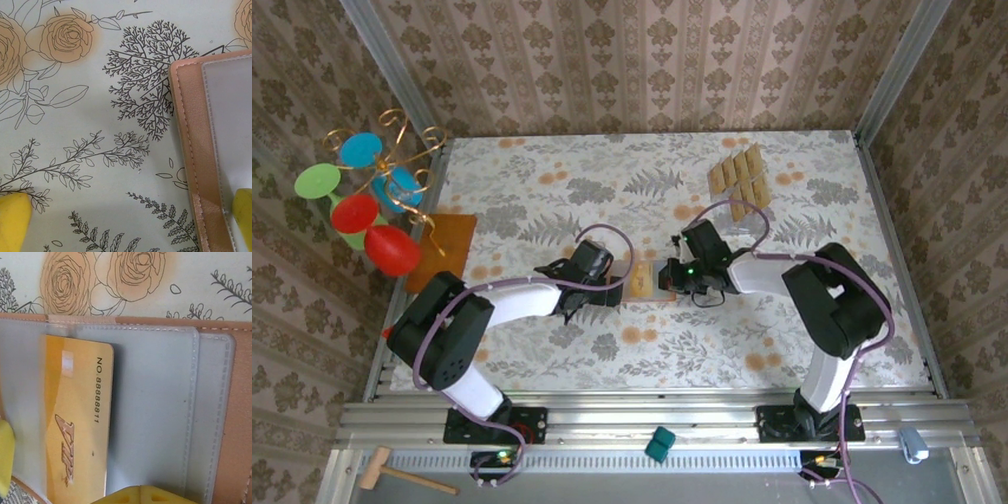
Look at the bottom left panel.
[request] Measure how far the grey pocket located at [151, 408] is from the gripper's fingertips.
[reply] The grey pocket located at [151, 408] lies roughly 1.3 in from the fingertips.
